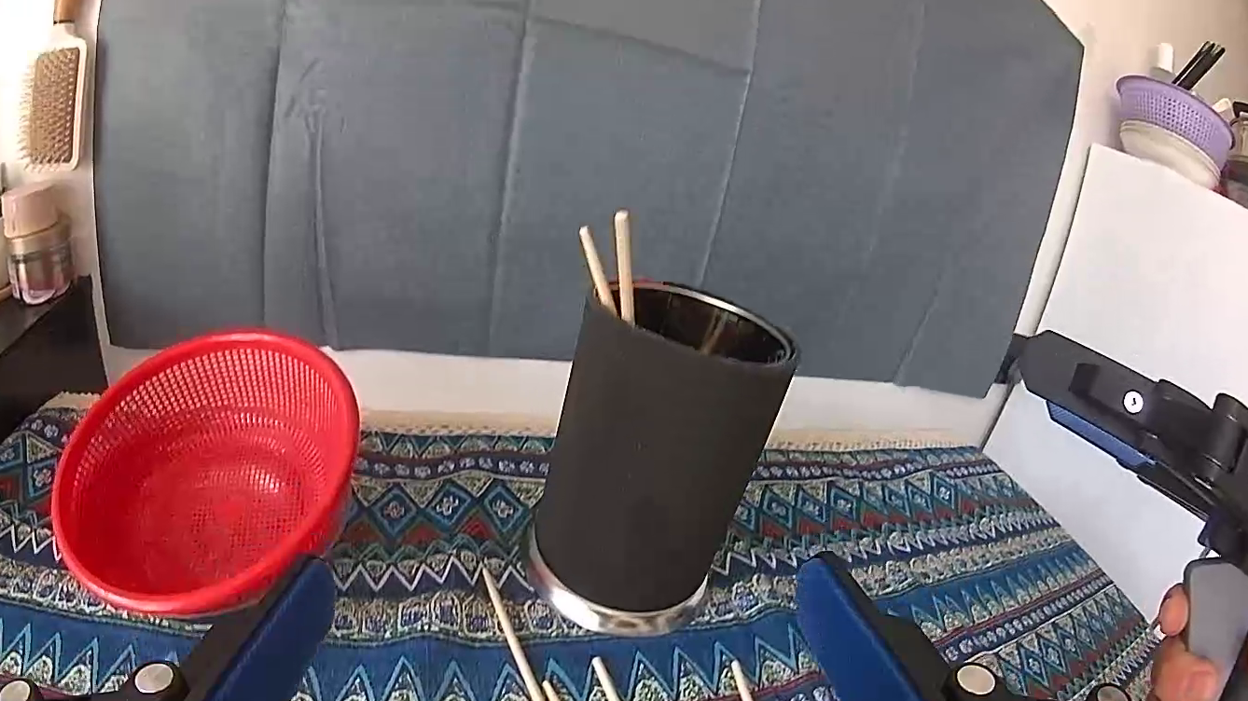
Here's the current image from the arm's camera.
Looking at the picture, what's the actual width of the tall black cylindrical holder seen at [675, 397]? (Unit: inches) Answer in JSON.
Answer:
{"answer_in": 3.8}
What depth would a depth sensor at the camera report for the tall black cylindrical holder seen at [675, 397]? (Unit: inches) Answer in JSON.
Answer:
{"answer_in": 9.3}
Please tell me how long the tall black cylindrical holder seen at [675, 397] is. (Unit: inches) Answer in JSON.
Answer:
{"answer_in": 7.7}
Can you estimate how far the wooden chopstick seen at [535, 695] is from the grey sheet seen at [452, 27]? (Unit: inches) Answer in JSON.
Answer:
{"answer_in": 18.2}
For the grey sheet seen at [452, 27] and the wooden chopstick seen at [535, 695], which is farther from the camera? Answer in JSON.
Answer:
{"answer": "grey sheet"}
